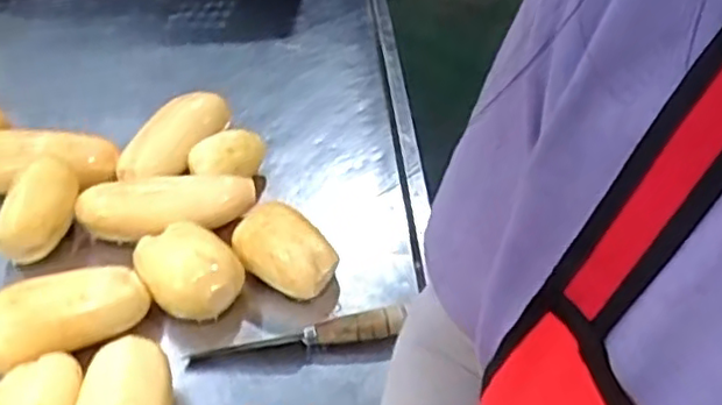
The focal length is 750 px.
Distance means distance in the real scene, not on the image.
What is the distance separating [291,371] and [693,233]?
487 mm

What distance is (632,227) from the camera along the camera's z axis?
0.831 ft

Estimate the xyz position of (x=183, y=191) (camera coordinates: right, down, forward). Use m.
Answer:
(-0.187, -0.012, 0.794)

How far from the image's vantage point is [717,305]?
22.8 cm

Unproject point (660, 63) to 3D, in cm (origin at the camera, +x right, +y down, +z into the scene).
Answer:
(9.8, -4.5, 24.6)

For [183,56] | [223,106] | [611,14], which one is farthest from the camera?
[183,56]

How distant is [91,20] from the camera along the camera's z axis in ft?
3.77

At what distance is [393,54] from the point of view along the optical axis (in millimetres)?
1013

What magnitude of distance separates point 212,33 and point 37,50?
25.9 centimetres

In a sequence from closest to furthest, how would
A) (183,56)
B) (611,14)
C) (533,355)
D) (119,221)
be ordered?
(611,14)
(533,355)
(119,221)
(183,56)

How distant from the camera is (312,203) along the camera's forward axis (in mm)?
877

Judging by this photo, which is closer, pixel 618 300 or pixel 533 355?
pixel 618 300

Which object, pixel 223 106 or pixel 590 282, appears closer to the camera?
pixel 590 282

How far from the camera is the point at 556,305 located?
0.27 metres

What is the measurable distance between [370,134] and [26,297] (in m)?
0.44

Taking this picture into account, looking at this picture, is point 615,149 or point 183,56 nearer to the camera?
point 615,149

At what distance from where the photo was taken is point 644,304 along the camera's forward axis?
0.816ft

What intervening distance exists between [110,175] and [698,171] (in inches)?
27.53

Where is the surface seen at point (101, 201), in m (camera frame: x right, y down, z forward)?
(-0.259, -0.001, 0.754)

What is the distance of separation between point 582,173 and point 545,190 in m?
0.02

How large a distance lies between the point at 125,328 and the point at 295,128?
1.175 ft

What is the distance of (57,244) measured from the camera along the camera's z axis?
78.1 cm

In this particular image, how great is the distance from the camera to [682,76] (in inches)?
9.53
